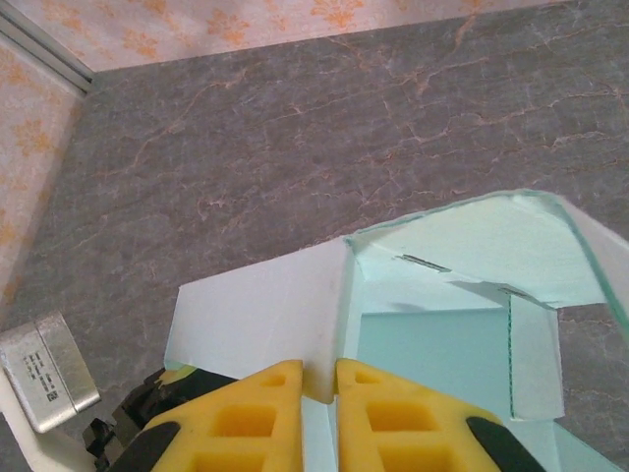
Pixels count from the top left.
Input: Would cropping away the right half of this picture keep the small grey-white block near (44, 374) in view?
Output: yes
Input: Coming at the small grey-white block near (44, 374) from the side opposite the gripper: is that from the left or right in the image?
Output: left
